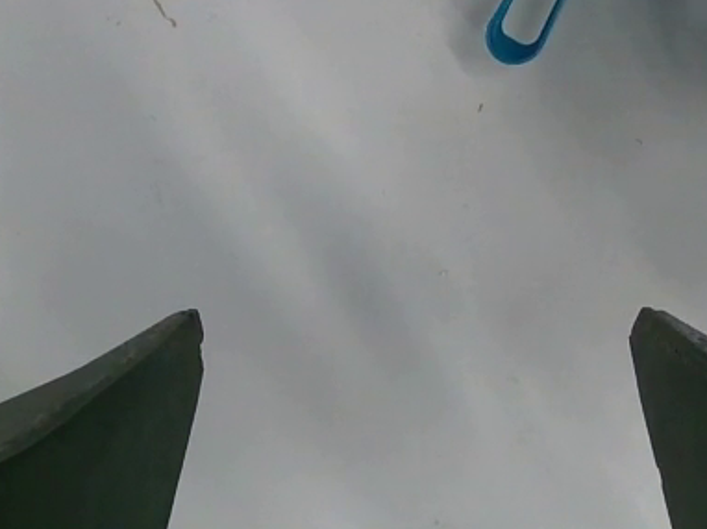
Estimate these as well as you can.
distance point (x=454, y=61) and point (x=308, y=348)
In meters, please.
0.120m

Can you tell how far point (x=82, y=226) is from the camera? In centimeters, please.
28.6cm

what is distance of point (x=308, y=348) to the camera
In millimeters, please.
276mm

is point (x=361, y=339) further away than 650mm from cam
no

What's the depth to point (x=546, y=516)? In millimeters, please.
270mm

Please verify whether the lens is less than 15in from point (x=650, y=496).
yes

